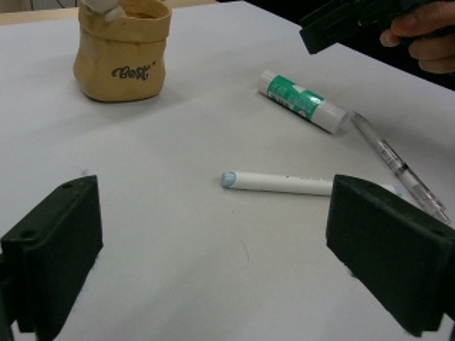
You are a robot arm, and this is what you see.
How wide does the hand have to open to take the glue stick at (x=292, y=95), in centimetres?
2.4 centimetres
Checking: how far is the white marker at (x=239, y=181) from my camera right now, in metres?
0.221 metres
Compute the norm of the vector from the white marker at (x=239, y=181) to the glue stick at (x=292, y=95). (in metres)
0.143 metres
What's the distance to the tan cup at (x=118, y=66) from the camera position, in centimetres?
25.6 centimetres
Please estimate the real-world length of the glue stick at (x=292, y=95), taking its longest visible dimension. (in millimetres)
94 millimetres
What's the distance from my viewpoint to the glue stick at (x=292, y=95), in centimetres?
31.4 centimetres
